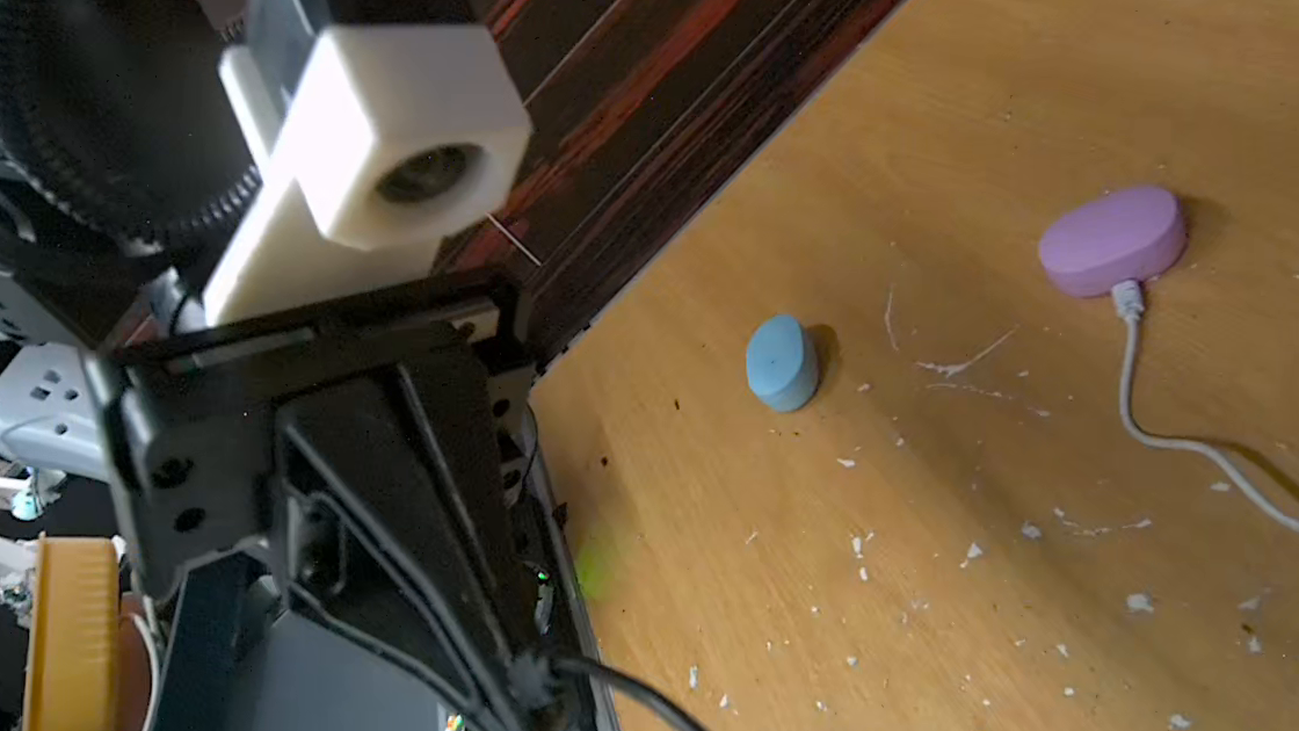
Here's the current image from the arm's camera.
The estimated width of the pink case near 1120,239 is 4.0 cm.
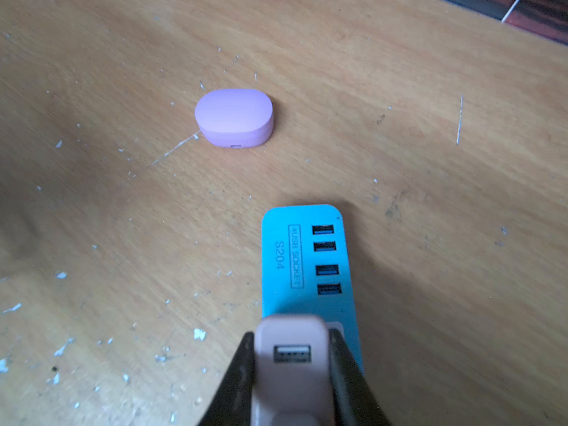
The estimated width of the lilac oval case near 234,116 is 5.9 cm.
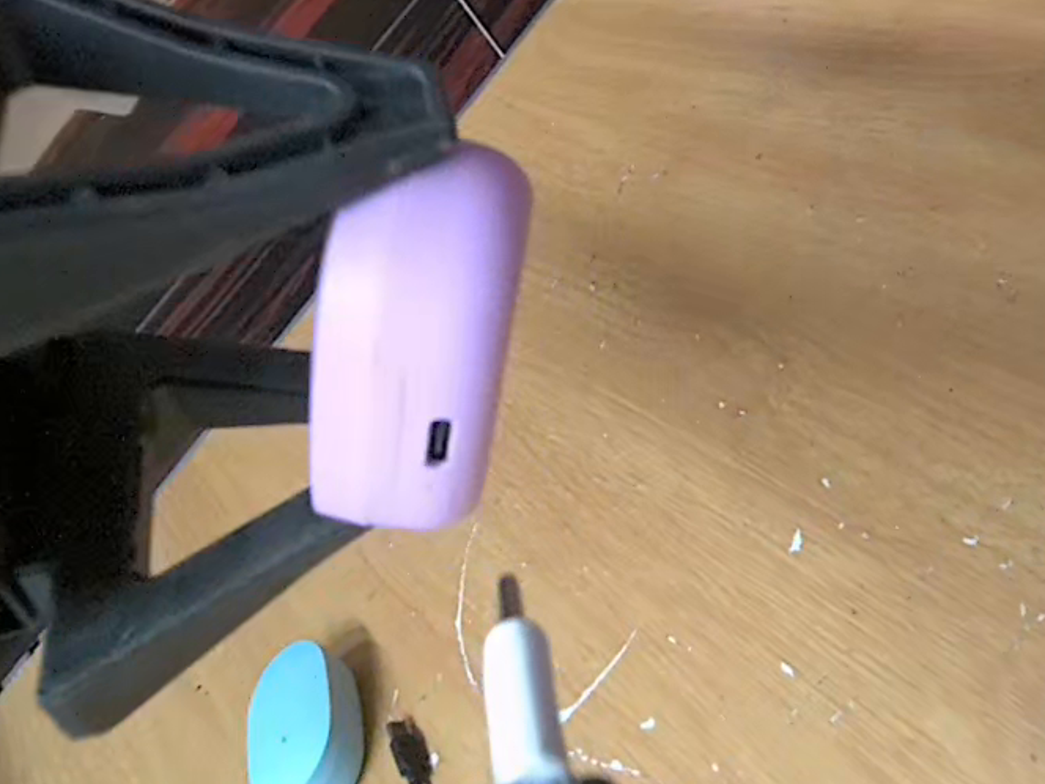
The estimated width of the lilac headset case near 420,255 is 2.5 cm.
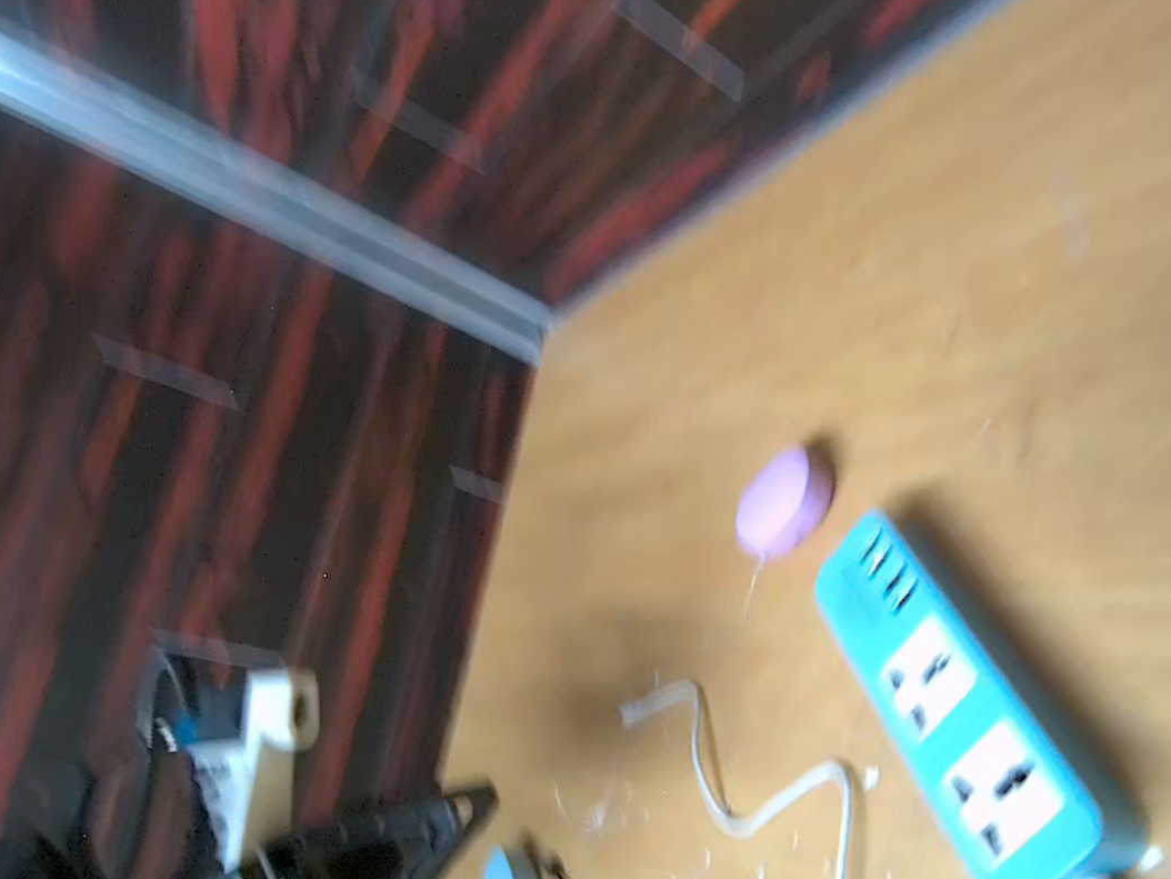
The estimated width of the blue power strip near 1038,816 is 5.2 cm.
